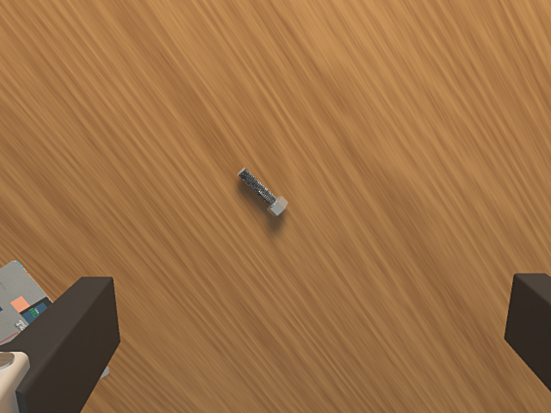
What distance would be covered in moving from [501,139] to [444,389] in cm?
15.3

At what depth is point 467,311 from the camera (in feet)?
0.86

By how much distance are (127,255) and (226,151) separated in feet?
0.26

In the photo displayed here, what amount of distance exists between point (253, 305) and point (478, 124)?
6.05 inches

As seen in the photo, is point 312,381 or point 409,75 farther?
point 312,381

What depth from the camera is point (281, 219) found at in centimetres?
24.4

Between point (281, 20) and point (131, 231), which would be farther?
point (131, 231)

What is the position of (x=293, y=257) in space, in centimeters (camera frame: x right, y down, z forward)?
(1.0, 2.8, 25.1)

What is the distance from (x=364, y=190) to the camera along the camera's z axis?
23.9 centimetres

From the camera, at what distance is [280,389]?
0.28 metres

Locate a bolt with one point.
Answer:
(264,194)

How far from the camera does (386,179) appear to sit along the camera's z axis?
238 millimetres

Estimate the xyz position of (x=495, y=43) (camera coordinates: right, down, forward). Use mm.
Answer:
(105, -78, 218)

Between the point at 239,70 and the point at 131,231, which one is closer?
the point at 239,70

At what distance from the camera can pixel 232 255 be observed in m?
0.25

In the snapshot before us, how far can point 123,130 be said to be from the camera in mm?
229

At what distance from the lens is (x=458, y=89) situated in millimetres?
224
